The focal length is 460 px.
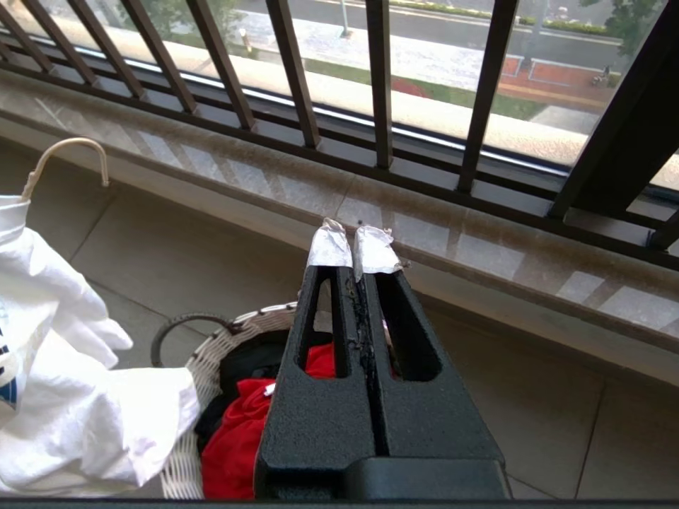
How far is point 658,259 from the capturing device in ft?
2.043

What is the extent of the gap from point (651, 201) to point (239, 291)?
2.610ft

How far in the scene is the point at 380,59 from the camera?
53.8cm

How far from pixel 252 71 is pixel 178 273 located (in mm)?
561

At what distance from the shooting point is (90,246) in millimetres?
1169

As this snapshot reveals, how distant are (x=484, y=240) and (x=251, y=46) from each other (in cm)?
46.1

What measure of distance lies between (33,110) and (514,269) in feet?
3.560

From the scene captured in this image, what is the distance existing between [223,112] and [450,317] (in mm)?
602

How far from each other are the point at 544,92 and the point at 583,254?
24.6 centimetres

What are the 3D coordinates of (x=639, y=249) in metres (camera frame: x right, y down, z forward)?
(0.395, -0.007, 0.625)

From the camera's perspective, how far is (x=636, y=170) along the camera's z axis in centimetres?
57.3

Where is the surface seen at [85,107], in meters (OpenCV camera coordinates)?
(-0.565, -0.329, 0.987)

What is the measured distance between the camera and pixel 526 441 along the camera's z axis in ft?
2.829

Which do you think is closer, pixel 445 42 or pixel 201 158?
pixel 445 42

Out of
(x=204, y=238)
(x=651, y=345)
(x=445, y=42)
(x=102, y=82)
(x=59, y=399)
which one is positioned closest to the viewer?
(x=59, y=399)

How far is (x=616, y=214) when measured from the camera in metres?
0.654

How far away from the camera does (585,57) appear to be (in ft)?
1.707

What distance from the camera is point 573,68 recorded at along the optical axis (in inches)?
21.12

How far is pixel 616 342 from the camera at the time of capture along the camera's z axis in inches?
29.49

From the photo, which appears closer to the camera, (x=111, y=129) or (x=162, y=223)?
(x=111, y=129)

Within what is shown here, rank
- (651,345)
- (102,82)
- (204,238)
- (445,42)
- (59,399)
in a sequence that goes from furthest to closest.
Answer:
(204,238)
(102,82)
(651,345)
(445,42)
(59,399)

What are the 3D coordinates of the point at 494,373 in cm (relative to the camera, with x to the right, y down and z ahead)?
(30.3, 23.4, 91.9)

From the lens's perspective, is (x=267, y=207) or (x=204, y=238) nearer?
(x=267, y=207)
